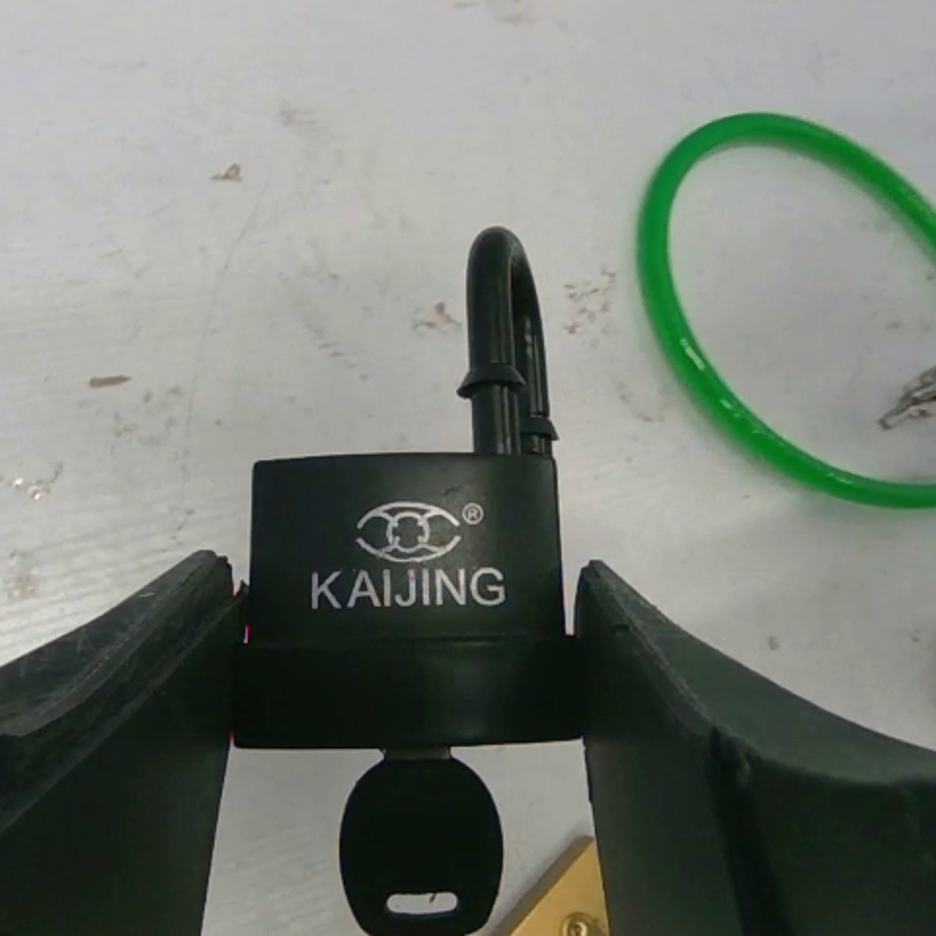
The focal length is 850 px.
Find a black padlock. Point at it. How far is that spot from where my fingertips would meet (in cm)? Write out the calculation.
Where the fingertips would meet: pixel (405, 574), depth ≈ 14.9 cm
Black padlock: pixel (406, 658), depth ≈ 12.9 cm
Forward = object depth − fingertip depth = 12.9 − 14.9 = -2.0 cm
Right of the fingertips ≈ 0.1 cm
Down from the fingertips ≈ 1.1 cm
Total distance = √(forward² + right² + down²) = √((-2.0)² + 0.1² + 1.1²) = 2.3 cm
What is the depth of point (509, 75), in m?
0.367
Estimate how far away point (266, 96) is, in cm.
32.5
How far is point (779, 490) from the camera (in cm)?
36.3
